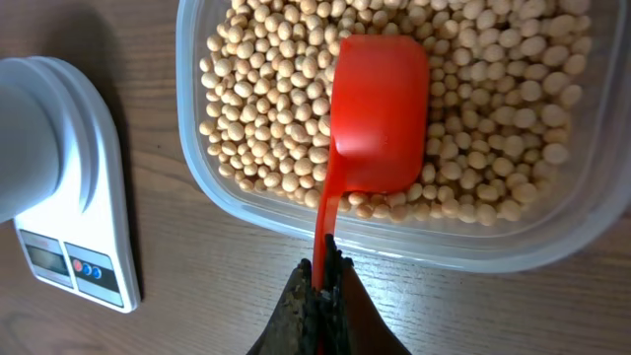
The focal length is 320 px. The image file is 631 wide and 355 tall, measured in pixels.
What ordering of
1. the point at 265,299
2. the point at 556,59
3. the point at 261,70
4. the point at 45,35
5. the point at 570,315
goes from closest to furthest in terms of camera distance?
the point at 556,59
the point at 261,70
the point at 570,315
the point at 265,299
the point at 45,35

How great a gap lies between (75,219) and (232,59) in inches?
9.05

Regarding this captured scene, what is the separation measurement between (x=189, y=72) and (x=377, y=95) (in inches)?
3.39

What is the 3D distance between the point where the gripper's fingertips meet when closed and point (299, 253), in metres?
0.124

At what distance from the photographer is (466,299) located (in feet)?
0.582

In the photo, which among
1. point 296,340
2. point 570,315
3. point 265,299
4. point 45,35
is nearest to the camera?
point 296,340

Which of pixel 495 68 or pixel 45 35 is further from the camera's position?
pixel 45 35

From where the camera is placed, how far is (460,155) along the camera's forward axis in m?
0.114

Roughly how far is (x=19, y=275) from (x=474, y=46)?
52.4cm

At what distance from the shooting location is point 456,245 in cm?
11.0

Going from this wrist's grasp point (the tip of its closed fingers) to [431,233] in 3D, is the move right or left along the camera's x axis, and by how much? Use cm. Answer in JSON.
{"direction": "right", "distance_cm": 4.3}

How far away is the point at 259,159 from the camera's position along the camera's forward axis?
140mm

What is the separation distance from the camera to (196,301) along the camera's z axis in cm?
26.6

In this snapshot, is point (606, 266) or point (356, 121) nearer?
point (356, 121)

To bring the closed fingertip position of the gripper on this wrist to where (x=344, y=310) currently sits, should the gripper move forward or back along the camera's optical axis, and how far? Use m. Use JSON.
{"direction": "back", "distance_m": 0.029}

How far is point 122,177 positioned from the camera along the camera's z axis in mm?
267

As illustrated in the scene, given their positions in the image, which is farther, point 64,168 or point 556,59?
point 64,168

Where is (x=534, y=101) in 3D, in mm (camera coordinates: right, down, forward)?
(74, -25, 105)

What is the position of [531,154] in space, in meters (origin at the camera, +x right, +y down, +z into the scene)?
(0.073, -0.007, 0.105)

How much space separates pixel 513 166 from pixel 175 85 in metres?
0.221

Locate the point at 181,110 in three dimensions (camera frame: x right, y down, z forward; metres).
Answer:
(-0.059, -0.029, 0.143)

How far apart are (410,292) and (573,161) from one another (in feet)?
0.395

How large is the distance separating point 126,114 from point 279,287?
0.608 ft

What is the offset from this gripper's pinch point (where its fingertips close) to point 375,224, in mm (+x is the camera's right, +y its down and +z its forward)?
(24, -16, 28)

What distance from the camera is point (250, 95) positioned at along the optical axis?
0.459 ft

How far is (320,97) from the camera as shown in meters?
0.131

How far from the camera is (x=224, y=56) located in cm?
14.1
